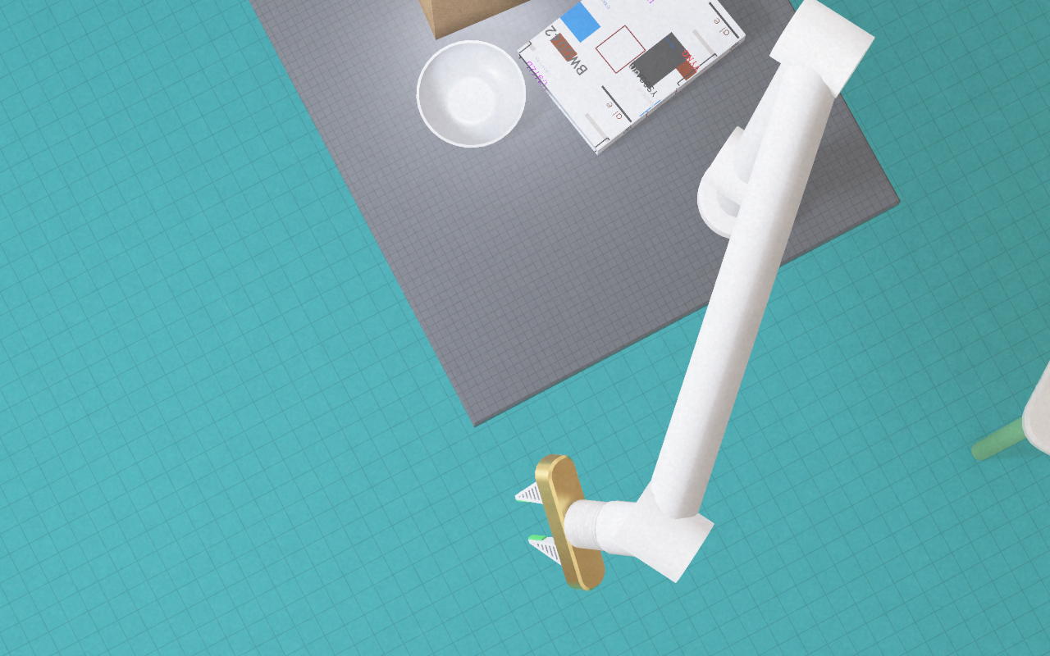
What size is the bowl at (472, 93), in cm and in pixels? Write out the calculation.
True size ≈ 12.7 cm
Edge pixels: (417, 93), (525, 93)
Size in pixels = 525 - 417 = 108 px
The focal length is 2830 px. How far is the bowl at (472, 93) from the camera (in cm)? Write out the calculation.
Depth = focal length × true size / size in pixels = 2830 × 12.7 / 108 = 332.8 cm
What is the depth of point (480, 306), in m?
3.306
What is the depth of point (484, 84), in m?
3.337
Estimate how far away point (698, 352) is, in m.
2.923
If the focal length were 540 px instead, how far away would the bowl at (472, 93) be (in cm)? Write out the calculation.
Depth = focal length × true size / size in pixels = 540 × 12.7 / 108 = 63.5 cm
